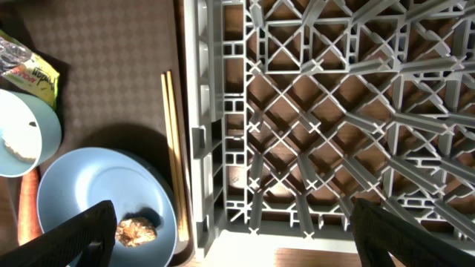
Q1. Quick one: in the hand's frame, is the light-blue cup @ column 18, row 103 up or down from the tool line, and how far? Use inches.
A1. You'd move 1.2 in down.

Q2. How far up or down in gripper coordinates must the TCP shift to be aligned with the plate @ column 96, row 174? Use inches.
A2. Move the gripper 5.2 in down.

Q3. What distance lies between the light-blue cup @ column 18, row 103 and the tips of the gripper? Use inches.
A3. approx 15.5 in

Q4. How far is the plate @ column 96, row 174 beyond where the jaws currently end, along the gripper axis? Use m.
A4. That'd be 0.222 m.

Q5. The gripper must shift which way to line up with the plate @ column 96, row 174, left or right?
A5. I'm going with left.

